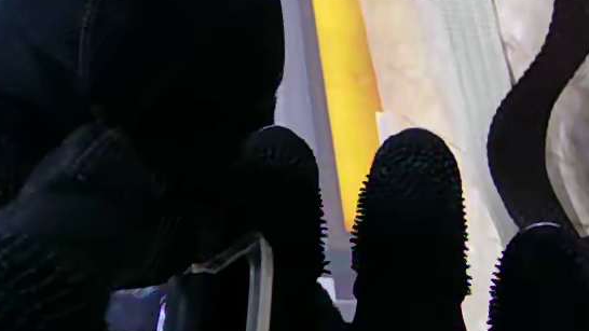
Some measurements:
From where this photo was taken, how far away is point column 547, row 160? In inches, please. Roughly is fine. 12 inches from the camera.
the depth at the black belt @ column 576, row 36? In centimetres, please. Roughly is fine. Roughly 26 centimetres.
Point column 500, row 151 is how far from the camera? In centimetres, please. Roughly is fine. About 29 centimetres from the camera.
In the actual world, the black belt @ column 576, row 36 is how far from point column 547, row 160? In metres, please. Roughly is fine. Close to 0.07 metres.
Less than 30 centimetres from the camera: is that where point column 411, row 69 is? no
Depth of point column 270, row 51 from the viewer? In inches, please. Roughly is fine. Close to 7 inches.
